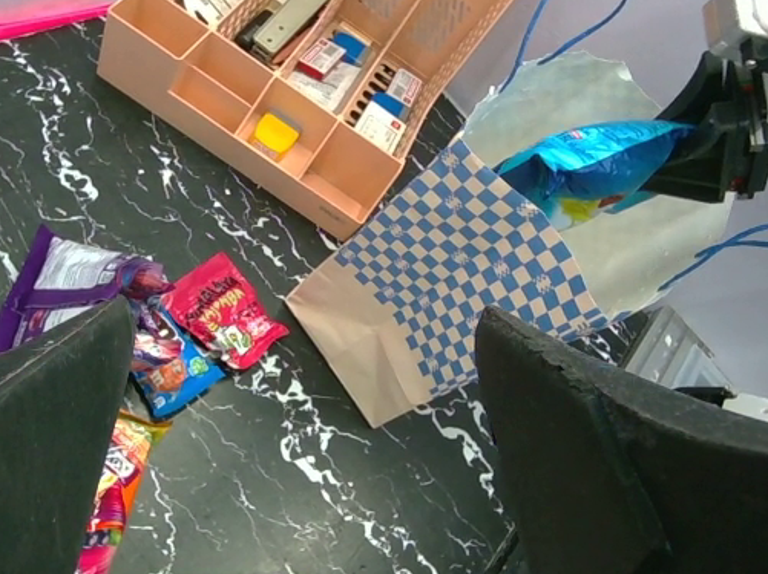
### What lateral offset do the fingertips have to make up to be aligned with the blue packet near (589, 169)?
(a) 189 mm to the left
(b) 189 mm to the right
b

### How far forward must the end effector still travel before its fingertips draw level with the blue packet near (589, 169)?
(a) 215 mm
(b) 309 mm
a

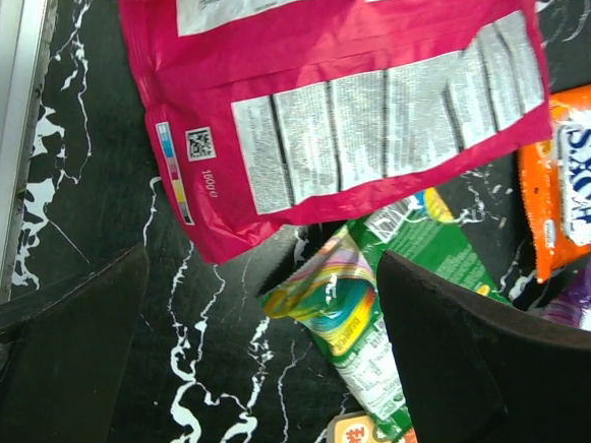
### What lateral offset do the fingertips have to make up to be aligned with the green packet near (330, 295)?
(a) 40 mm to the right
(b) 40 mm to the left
a

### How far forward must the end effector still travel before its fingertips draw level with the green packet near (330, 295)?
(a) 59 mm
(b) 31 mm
b

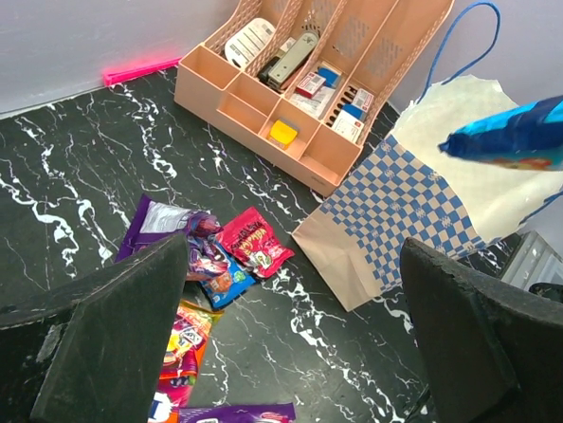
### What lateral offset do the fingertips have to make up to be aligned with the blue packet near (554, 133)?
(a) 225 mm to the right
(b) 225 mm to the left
a

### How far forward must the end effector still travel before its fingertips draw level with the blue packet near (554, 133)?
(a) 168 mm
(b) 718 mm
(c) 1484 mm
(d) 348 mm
a

